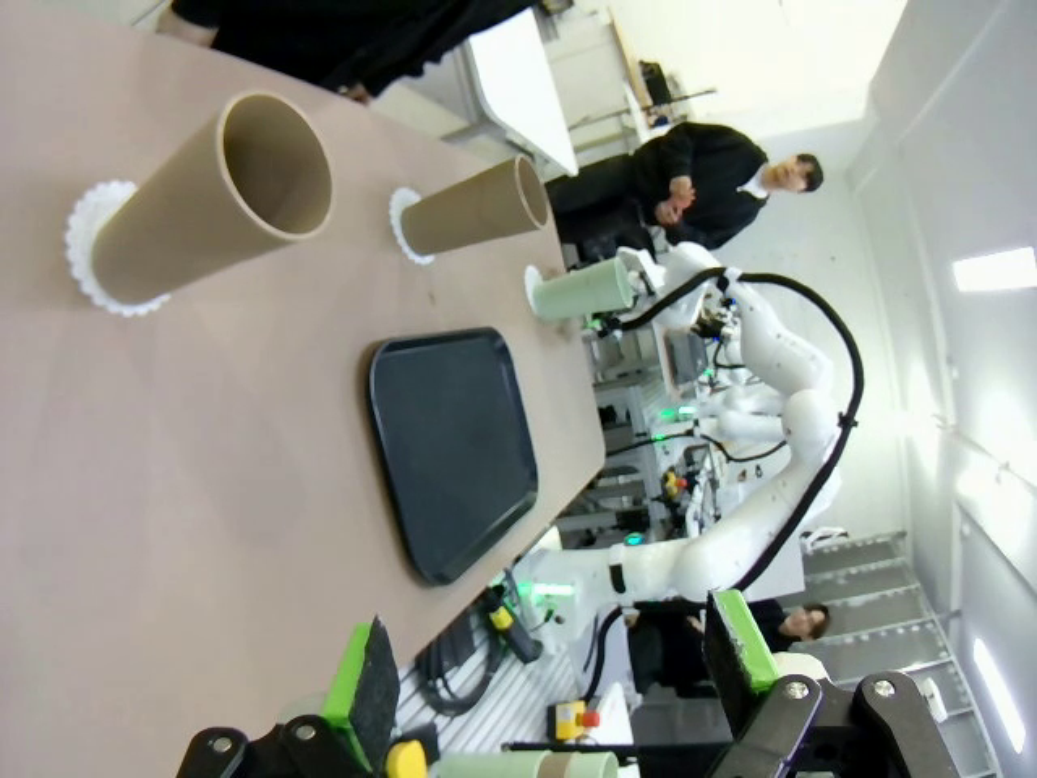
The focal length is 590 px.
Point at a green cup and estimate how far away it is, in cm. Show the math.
Position in the image: (600, 287)
Endpoints: (577, 270), (581, 314)
Span in the image = sqrt((581 - 577)**2 + (314 - 270)**2) = 44 px
Actual span ~ 7.6 cm
Depth = focal length * actual span / span in the image = 590 * 7.6 / 44 = 101.9 cm
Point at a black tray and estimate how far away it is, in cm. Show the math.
Position in the image: (451, 433)
Endpoints: (429, 335), (481, 554)
Span in the image = sqrt((481 - 429)**2 + (554 - 335)**2) = 225 px
Actual span ~ 26.3 cm
Depth = focal length * actual span / span in the image = 590 * 26.3 / 225 = 69.0 cm
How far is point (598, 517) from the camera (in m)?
2.943
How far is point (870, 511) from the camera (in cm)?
430.6
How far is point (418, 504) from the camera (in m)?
0.600
